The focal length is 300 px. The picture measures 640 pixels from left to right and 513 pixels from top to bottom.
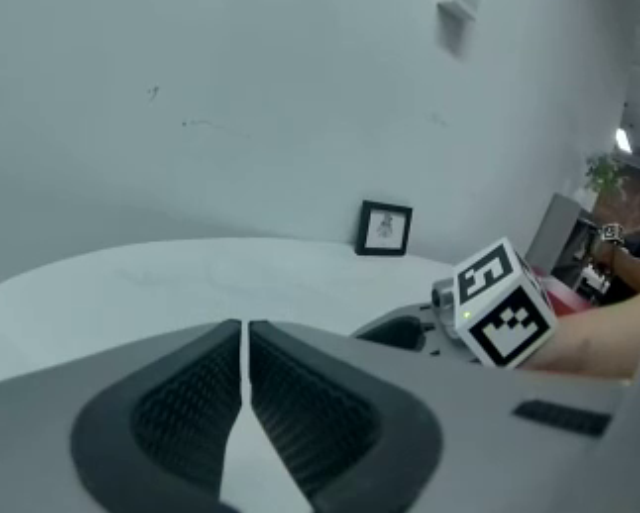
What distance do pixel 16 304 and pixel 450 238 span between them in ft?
3.144

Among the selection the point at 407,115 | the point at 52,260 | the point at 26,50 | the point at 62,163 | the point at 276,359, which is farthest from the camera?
the point at 407,115

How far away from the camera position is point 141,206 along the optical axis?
0.415 metres

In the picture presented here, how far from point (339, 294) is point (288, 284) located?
88mm

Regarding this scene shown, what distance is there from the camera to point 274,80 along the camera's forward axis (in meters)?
0.411

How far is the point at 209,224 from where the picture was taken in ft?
1.615

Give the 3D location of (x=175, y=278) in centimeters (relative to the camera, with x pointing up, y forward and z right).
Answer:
(-3.5, 36.5, -18.5)

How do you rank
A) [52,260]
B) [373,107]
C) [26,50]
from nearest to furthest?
[26,50] → [52,260] → [373,107]

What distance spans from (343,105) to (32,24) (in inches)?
20.28

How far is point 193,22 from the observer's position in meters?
0.304

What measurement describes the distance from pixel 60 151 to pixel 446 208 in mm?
864

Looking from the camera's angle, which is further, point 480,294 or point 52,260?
point 52,260

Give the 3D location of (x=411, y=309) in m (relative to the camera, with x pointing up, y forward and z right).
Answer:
(-0.059, 0.341, 0.098)

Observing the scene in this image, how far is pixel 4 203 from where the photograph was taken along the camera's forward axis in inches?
11.58

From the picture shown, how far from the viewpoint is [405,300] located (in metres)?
0.560

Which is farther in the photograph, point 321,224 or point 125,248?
point 321,224

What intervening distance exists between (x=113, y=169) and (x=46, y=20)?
0.242 metres

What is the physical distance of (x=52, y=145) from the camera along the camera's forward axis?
293mm

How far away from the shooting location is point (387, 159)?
0.611 meters

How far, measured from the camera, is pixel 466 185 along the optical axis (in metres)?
0.800

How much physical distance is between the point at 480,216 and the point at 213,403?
38.86 inches

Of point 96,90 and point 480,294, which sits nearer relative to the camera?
point 480,294

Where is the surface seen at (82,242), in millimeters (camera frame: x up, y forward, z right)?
(4, 394, -382)
